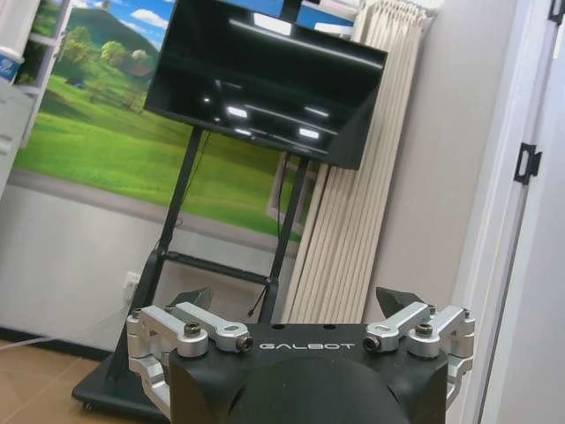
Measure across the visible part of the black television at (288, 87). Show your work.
True size: about 94.6 cm
Edge pixels: (161, 50), (371, 112)
Size in pixels = sqrt((371 - 161)^2 + (112 - 50)^2) = 219 px
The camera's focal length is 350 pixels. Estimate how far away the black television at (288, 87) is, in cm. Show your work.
Distance = focal length * true size / size in pixels = 350 * 94.6 / 219 = 151.2 cm
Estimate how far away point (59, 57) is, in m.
1.63
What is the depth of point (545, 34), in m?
1.10
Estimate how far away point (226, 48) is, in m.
1.49
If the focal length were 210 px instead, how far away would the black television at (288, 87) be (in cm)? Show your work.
Distance = focal length * true size / size in pixels = 210 * 94.6 / 219 = 90.7 cm
